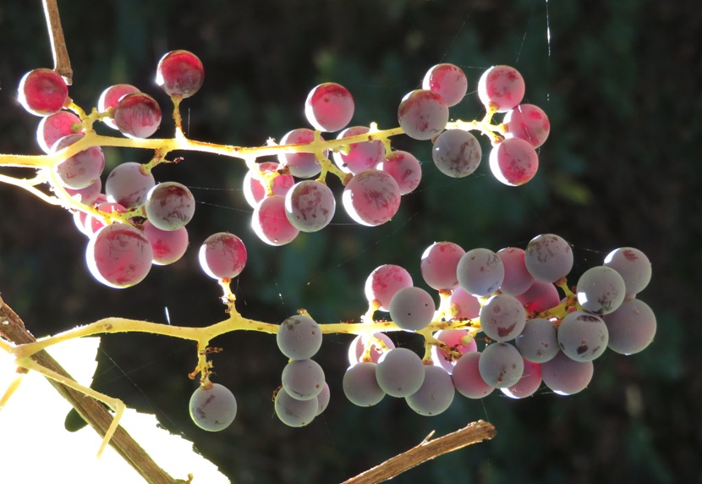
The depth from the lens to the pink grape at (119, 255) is 26 cm.
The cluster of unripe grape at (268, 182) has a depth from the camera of 29 cm.
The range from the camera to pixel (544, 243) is 27 cm.
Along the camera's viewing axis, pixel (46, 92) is 27 cm out.
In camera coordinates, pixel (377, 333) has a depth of 29 cm.
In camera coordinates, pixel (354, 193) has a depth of 27 cm.
